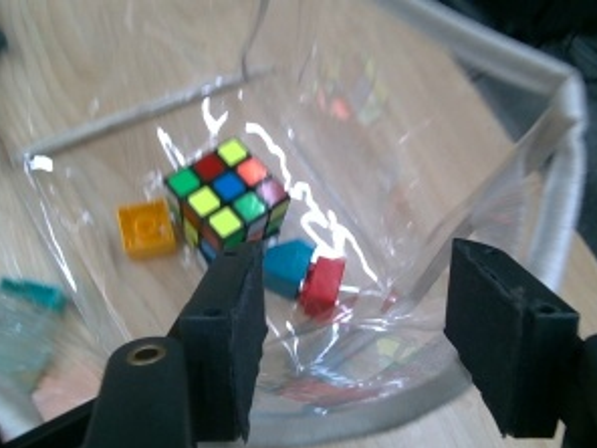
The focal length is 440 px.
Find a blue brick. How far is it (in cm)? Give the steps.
Position in the image: (289, 257)
Edge pixels: (274, 289), (295, 241)
Apparent size = sqrt((295 - 274)^2 + (289 - 241)^2) = 52 px
Physical size ≈ 3.5 cm
Depth = focal length * physical size / apparent size = 440 * 3.5 / 52 = 29.6 cm
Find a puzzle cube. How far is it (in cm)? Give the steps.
Position in the image: (232, 196)
Edge pixels: (181, 229), (269, 175)
Apparent size = sqrt((269 - 181)^2 + (229 - 175)^2) = 103 px
Physical size ≈ 6.8 cm
Depth = focal length * physical size / apparent size = 440 * 6.8 / 103 = 29.0 cm
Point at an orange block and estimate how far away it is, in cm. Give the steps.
Position in the image: (144, 218)
Edge pixels: (141, 204), (152, 256)
Apparent size = sqrt((152 - 141)^2 + (256 - 204)^2) = 53 px
Physical size ≈ 3.5 cm
Depth = focal length * physical size / apparent size = 440 * 3.5 / 53 = 29.1 cm
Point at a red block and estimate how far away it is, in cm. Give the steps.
Position in the image: (319, 295)
Edge pixels: (313, 315), (329, 258)
Apparent size = sqrt((329 - 313)^2 + (315 - 258)^2) = 59 px
Physical size ≈ 4.0 cm
Depth = focal length * physical size / apparent size = 440 * 4.0 / 59 = 29.8 cm
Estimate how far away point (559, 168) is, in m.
0.13
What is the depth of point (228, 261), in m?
0.09
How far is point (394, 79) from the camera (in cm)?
42.3
